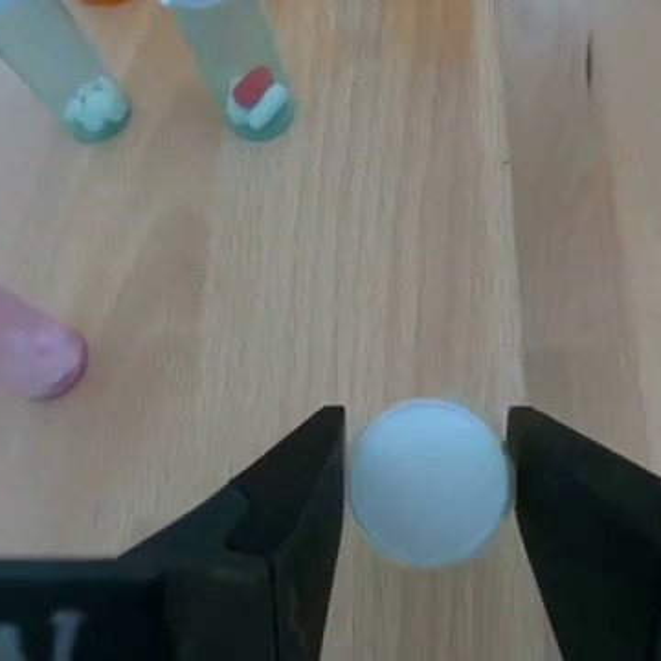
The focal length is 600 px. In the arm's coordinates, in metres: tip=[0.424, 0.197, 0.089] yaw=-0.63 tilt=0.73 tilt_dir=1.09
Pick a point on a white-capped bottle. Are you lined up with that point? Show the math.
White-capped bottle: pixel (430, 481)
Spot straight below the gripper: (441, 428)
Offset right in the image ≈ -0.002 m
Offset up in the image ≈ -0.010 m
Image right, in the arm's axes = (cos(yaw), sin(yaw)) = (cos(-0.63), sin(-0.63)) = (0.808, -0.589)
Image up, in the arm's axes = (-sin(yaw), cos(yaw)) = (0.589, 0.808)
Move = offset right × image right + offset up × image up = -0.002 × (0.808, -0.589) + (-0.010) × (0.589, 0.808) = (-0.008, -0.007) m
Goal = tip + move = (0.424, 0.197) + (-0.008, -0.007) = (0.416, 0.190) m
Distance to move = √((-0.008)² + (-0.007)²) = 0.011 m
Lined up (within 0.02 m)? 0.011 < 0.02, so yes
